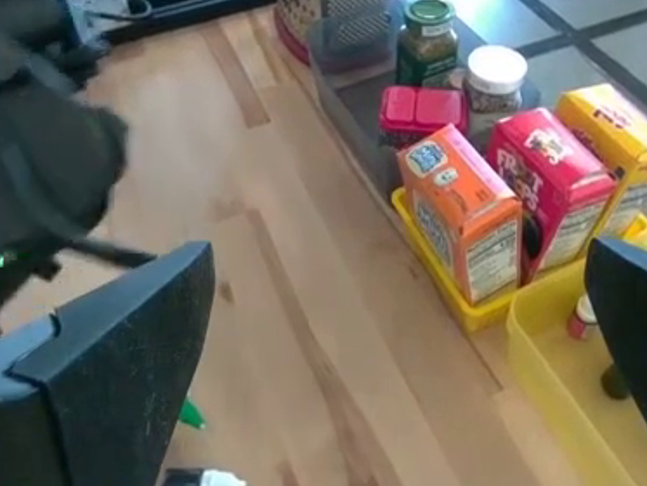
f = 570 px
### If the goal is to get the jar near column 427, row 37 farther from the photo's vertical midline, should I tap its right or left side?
left

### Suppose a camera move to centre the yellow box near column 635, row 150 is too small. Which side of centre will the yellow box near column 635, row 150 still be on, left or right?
right

